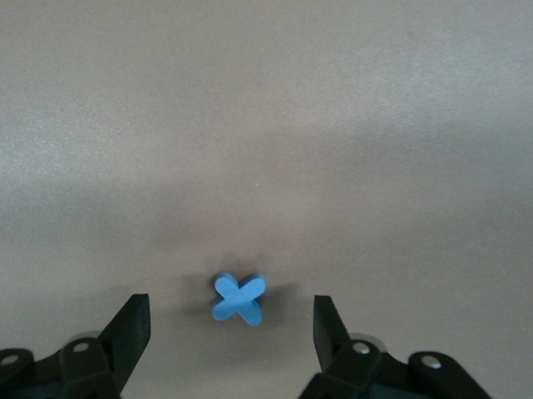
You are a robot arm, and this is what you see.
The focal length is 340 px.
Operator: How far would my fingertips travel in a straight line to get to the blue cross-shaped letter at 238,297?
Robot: 1.1 centimetres
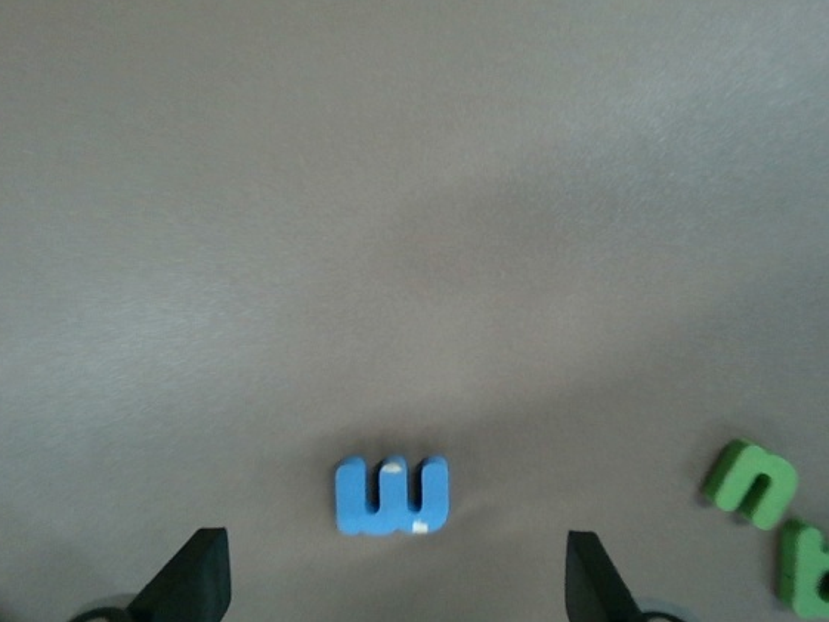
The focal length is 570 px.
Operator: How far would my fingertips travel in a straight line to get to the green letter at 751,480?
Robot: 11.7 centimetres
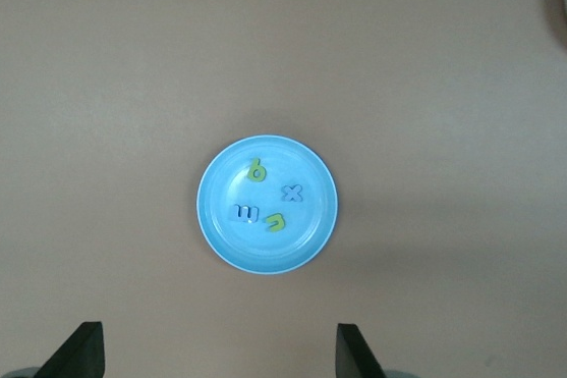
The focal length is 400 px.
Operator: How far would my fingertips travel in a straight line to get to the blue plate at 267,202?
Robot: 42.2 centimetres
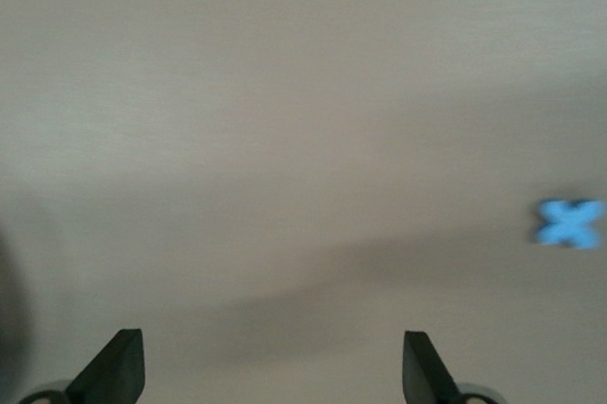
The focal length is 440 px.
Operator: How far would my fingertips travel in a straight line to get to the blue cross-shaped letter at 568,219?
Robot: 15.6 centimetres
